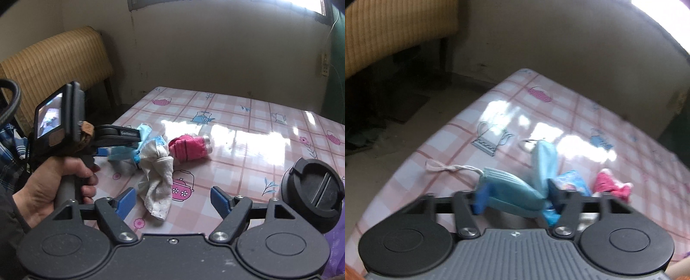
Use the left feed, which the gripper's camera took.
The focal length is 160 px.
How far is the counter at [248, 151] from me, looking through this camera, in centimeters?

Depth: 32.2 cm.

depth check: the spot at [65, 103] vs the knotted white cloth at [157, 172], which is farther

The knotted white cloth at [157, 172] is farther.

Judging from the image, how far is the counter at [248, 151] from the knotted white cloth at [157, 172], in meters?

The distance is about 0.199 m.

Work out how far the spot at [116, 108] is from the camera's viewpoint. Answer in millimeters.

About 1311 mm from the camera.

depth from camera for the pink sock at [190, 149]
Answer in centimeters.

Its depth is about 30.3 cm.

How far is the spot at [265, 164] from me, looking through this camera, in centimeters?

Looks like 28.9 cm.

